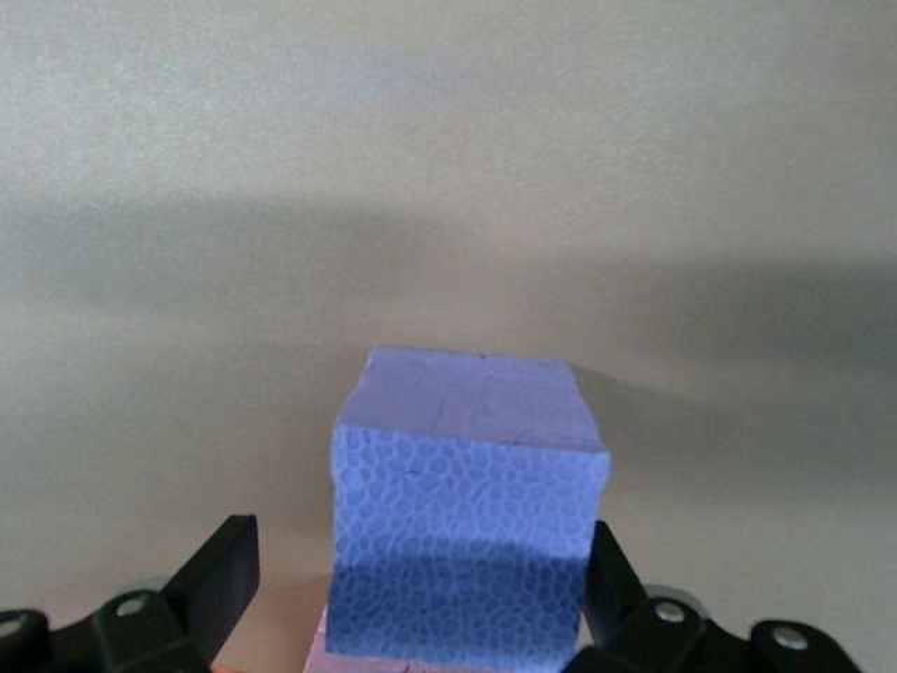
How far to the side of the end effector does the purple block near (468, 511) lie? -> About 1.4 cm right.
